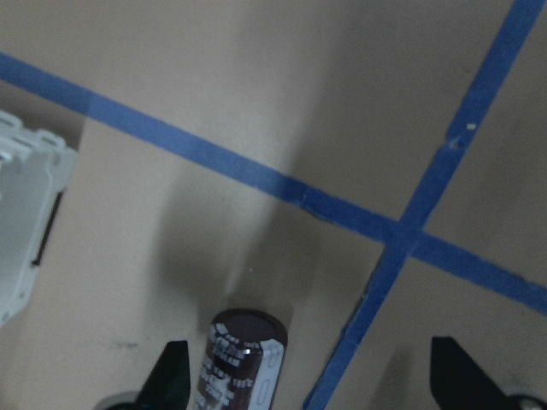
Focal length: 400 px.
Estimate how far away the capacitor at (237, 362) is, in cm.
15.1
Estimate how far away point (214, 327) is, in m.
0.153
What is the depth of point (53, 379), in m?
0.183
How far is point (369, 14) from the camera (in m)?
0.143
